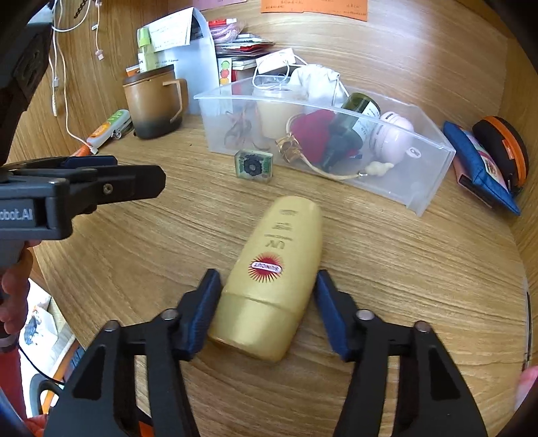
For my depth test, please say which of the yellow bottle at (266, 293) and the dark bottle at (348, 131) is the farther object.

the dark bottle

